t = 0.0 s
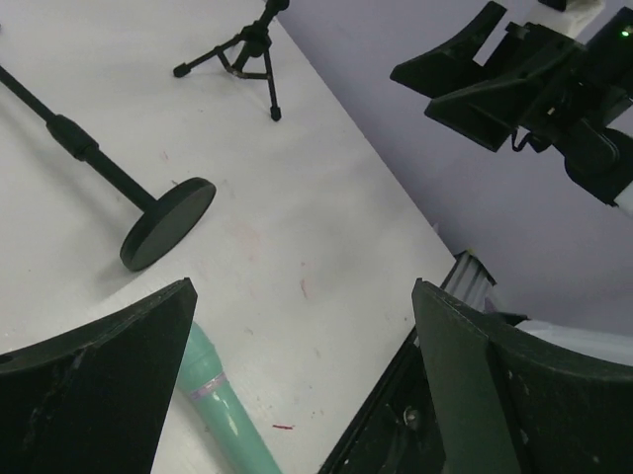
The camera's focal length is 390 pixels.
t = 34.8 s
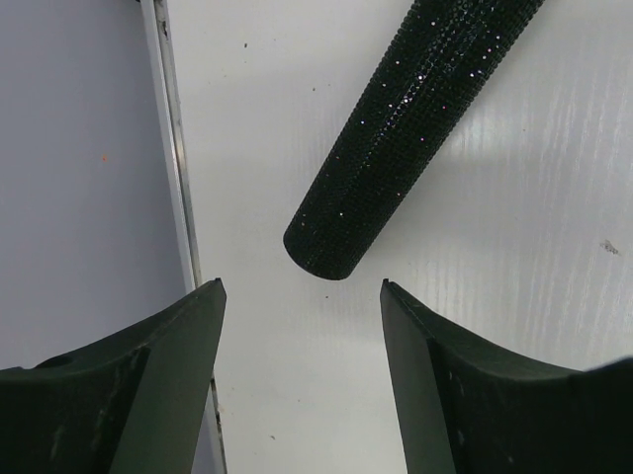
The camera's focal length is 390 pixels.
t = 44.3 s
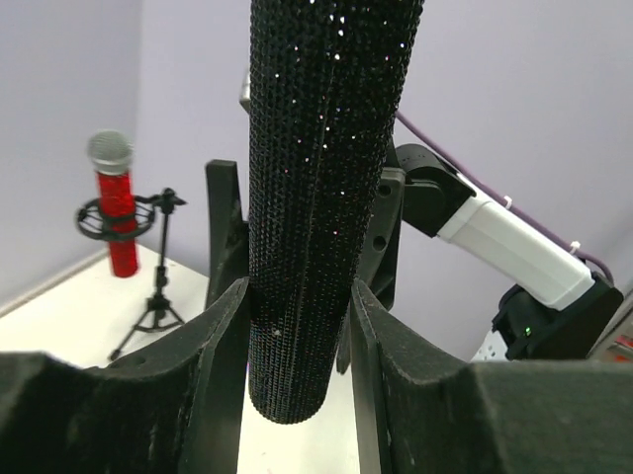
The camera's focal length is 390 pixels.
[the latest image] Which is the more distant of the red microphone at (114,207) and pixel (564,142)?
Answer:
Pixel (564,142) is the farther one.
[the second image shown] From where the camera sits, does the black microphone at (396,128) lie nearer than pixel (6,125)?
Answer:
Yes.
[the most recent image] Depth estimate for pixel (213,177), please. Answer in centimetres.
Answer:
Around 27.0 centimeters.
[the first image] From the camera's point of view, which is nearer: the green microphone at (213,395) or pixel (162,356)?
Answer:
That's pixel (162,356).
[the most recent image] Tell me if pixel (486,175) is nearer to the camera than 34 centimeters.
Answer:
No.
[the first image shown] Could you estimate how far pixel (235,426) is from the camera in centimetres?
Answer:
I'd say 34.4 centimeters.
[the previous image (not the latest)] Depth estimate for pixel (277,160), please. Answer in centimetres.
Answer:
Pixel (277,160) sits about 21.2 centimeters away.
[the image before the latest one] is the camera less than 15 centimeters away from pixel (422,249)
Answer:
No.
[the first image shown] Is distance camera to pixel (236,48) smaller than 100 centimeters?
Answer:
Yes.
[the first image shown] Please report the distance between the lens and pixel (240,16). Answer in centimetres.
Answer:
67.3 centimeters or so.
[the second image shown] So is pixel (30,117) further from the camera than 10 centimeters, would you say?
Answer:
Yes.
